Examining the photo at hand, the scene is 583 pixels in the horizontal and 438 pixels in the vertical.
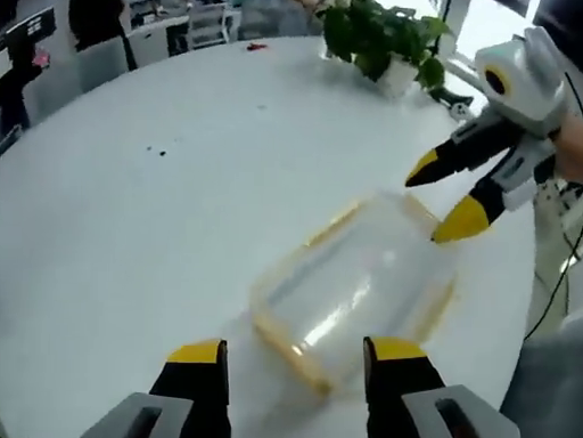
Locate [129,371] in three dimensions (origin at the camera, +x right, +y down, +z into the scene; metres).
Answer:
(-0.152, 0.138, 0.152)

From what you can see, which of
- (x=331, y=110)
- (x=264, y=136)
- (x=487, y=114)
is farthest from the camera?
(x=331, y=110)

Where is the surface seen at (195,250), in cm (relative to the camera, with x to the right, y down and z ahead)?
(-10.1, 3.2, 23.9)

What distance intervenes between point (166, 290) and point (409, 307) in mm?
251

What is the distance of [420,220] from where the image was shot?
0.301 metres

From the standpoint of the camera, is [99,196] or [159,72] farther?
[159,72]

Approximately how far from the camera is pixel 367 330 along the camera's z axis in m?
0.207

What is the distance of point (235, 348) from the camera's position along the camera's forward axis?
0.610 ft

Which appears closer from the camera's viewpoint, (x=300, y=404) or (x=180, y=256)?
(x=300, y=404)

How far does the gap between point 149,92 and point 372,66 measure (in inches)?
22.19

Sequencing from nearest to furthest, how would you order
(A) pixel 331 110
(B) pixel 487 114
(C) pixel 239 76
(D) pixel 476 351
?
(B) pixel 487 114
(D) pixel 476 351
(A) pixel 331 110
(C) pixel 239 76

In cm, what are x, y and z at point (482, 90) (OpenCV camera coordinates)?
(266.8, -185.5, 224.3)

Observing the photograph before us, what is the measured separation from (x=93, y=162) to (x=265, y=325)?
38.8 cm

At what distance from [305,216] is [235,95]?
34.2 centimetres

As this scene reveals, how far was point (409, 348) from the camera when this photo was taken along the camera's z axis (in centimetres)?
8.5

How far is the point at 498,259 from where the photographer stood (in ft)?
0.913

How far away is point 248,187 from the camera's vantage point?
0.299 m

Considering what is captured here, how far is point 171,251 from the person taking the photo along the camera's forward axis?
9.22 inches

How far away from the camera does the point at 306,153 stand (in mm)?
354

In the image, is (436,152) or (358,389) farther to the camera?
(436,152)

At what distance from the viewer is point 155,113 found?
1.310 ft

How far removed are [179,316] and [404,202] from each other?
312 millimetres

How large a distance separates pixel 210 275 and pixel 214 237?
0.044 m
